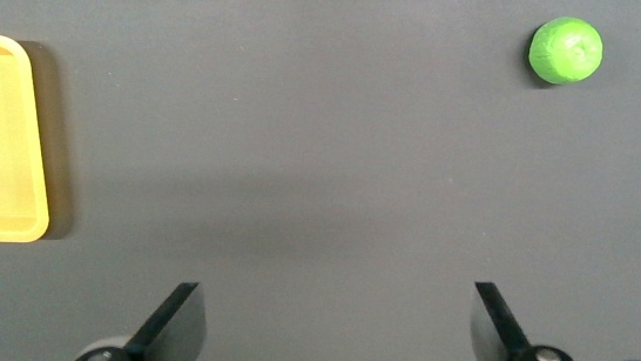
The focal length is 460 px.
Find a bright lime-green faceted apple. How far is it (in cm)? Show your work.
Location: (565, 54)
Endpoints: (530, 50), (601, 50)
Span in the image = 601 - 530 = 71 px
Real span ≈ 7.3 cm
Depth = focal length · real span / span in the image = 460 · 7.3 / 71 = 47.3 cm
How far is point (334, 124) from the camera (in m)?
0.575
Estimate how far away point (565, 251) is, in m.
0.599
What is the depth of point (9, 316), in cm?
63.9
